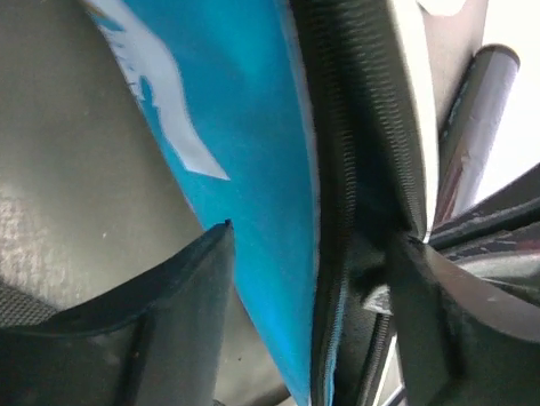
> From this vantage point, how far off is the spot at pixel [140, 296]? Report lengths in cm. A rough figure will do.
Depth: 9 centimetres.
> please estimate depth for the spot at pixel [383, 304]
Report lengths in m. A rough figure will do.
0.15 metres or so.
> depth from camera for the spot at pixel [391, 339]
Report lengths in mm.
About 172 millimetres from the camera.
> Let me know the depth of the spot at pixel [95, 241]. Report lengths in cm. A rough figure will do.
Around 20 centimetres.
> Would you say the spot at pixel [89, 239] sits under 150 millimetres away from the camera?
no
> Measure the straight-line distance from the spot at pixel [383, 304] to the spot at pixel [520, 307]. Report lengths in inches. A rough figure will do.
It comes to 3 inches.
